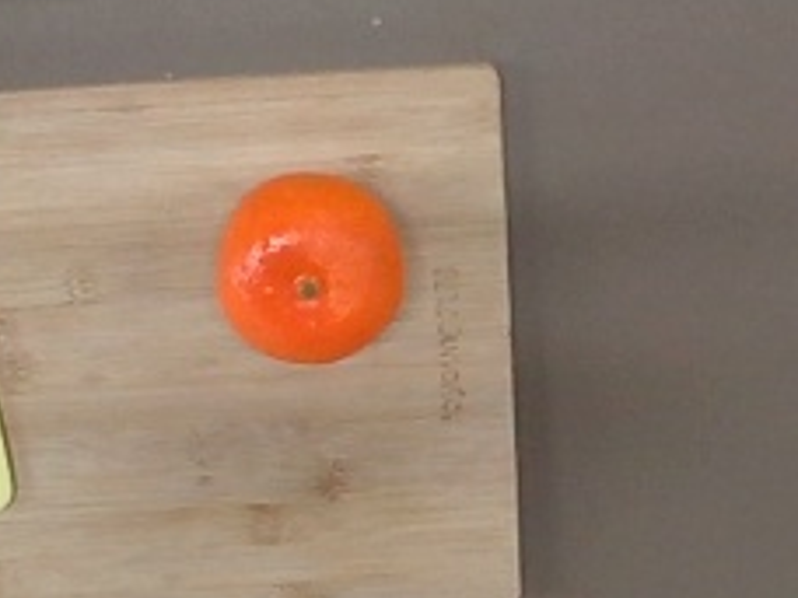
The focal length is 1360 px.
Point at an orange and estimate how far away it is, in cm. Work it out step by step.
Location: (309, 274)
Endpoints: (311, 173), (311, 361)
Apparent size = 361 - 173 = 188 px
Physical size ~ 7.3 cm
Depth = focal length * physical size / apparent size = 1360 * 7.3 / 188 = 52.8 cm
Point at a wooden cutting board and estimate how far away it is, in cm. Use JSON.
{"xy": [201, 477], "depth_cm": 58.5}
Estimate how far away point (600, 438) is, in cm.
59.5
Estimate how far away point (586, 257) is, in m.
0.582
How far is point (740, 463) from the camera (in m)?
0.597
